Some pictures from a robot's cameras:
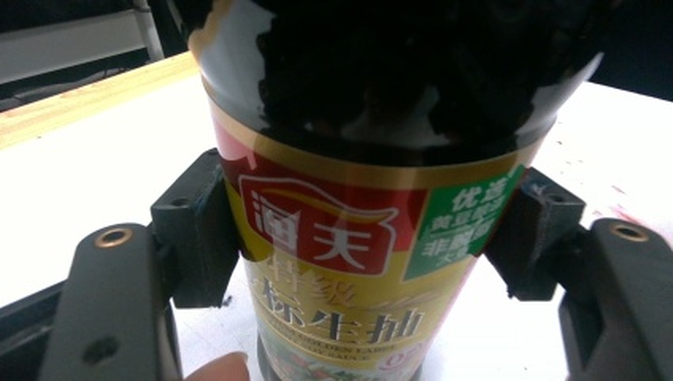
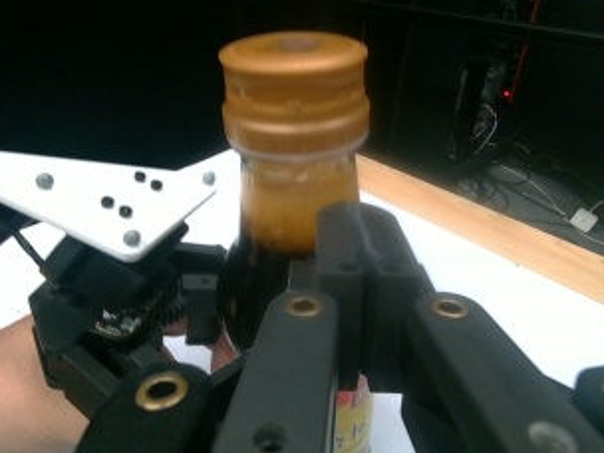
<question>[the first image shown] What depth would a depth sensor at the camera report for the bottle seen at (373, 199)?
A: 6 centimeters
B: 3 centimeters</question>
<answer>A: 6 centimeters</answer>
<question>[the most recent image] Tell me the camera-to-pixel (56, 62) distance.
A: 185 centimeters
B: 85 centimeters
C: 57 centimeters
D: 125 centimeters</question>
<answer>B: 85 centimeters</answer>
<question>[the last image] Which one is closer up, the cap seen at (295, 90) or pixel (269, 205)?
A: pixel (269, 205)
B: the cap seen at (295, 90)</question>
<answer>B: the cap seen at (295, 90)</answer>
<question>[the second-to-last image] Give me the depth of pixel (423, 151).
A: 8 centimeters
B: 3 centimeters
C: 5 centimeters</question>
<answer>C: 5 centimeters</answer>
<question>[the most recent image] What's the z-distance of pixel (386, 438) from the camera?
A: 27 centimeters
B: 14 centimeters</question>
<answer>A: 27 centimeters</answer>
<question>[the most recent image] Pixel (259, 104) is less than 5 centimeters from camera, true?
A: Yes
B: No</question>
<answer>B: No</answer>
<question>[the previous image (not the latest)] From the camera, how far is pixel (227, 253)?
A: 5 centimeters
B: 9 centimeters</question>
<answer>B: 9 centimeters</answer>
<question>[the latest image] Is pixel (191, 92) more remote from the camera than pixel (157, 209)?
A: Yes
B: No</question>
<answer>A: Yes</answer>
